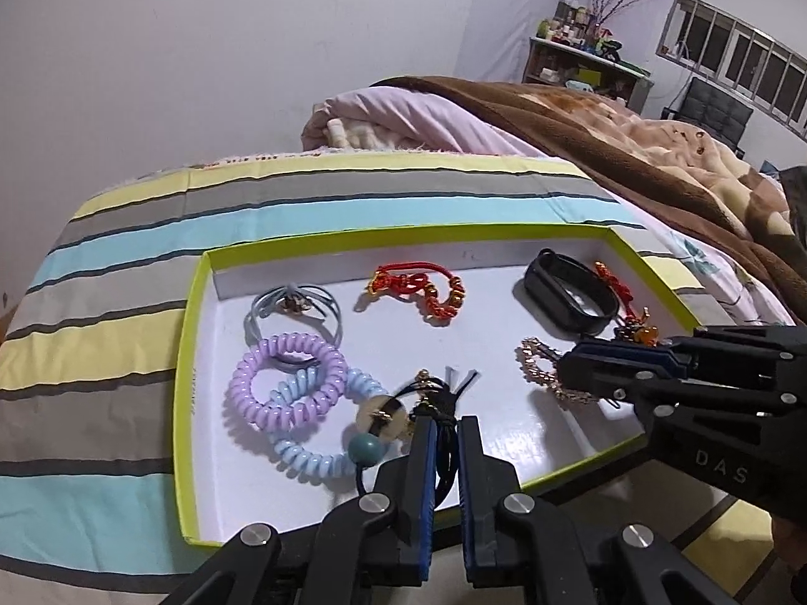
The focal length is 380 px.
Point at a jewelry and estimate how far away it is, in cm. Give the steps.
Pixel: (403, 284)
Opposite edges: (376, 269), (462, 303)
Size in pixels = √((462 − 376)² + (303 − 269)²) = 92 px
Actual size ≈ 5.1 cm
Distance = focal length × actual size / size in pixels = 380 × 5.1 / 92 = 21.1 cm
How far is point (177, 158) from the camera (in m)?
0.858
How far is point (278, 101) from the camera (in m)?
1.024
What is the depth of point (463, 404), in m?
0.178
